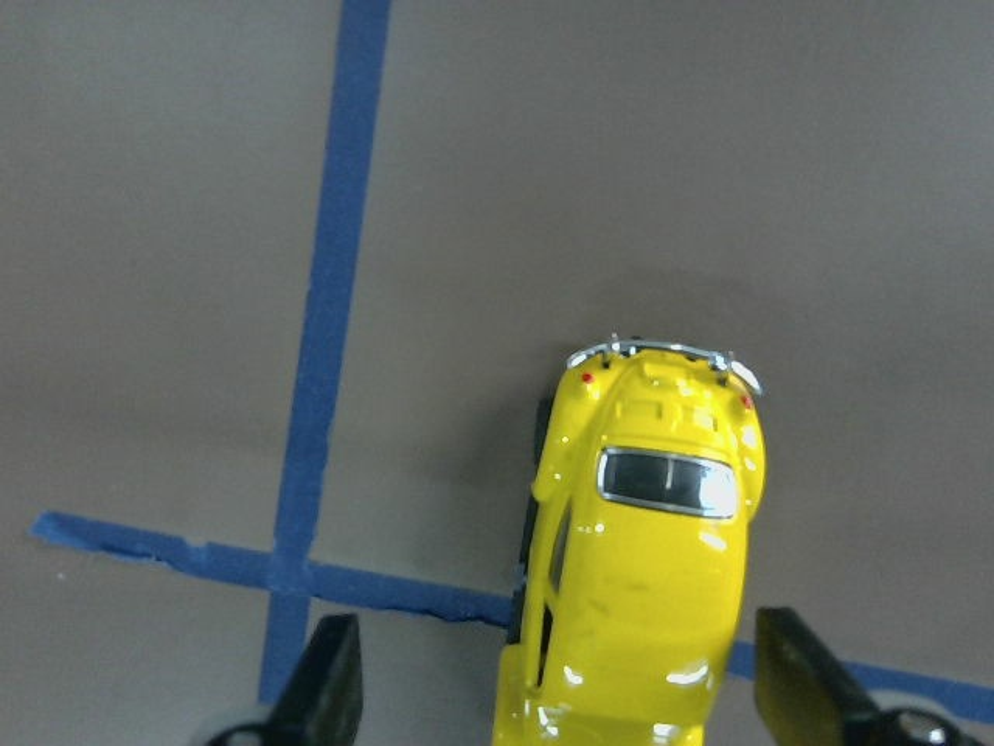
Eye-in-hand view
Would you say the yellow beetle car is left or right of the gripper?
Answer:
Confirmed: right.
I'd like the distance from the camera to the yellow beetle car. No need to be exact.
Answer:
That's 0.14 m.
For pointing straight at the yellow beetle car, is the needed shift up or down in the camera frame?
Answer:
Up, as the camera sees it.
